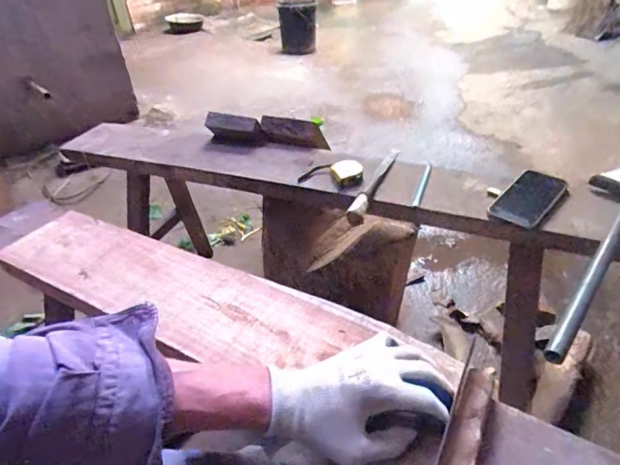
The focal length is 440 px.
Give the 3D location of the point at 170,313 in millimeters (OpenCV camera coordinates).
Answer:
(-171, 99, 536)

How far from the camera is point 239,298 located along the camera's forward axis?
54.7 cm

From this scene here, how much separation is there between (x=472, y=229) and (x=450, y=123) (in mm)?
1615

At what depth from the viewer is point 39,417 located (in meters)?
0.29

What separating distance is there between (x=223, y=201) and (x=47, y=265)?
1.04 metres

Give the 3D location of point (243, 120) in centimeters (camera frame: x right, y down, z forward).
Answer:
(-14.8, -24.9, 97.1)

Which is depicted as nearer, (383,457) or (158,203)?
(383,457)

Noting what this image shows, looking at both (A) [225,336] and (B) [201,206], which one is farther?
(B) [201,206]

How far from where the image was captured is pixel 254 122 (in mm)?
965

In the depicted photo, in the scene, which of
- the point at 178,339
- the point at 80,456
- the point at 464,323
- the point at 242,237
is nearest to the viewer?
the point at 80,456

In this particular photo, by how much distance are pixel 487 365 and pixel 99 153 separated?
1022 millimetres

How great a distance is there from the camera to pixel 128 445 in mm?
327

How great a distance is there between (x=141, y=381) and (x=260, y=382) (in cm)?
10.2

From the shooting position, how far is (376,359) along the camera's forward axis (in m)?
0.40

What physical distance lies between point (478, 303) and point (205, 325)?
2.941ft

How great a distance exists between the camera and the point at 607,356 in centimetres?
106.8

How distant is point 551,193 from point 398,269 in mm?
332

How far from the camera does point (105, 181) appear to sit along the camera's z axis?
176.9cm

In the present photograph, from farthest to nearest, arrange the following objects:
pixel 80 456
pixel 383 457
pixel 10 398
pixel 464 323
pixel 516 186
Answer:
pixel 464 323 → pixel 516 186 → pixel 383 457 → pixel 80 456 → pixel 10 398

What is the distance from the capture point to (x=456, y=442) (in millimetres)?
383

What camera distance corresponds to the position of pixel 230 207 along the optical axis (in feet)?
5.46

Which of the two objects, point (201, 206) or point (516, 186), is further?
point (201, 206)

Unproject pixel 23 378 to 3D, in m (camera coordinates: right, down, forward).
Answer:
(-0.191, 0.097, 0.293)
